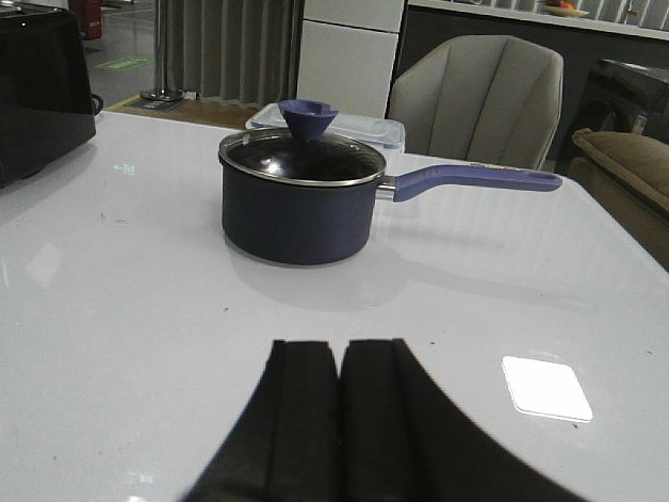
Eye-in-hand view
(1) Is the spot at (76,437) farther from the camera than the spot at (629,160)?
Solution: no
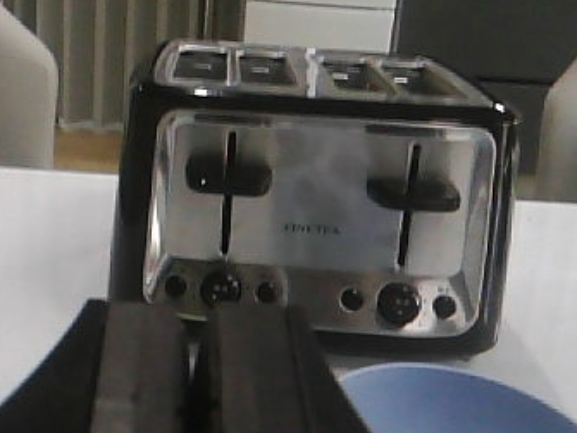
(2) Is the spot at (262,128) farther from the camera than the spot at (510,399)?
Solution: yes
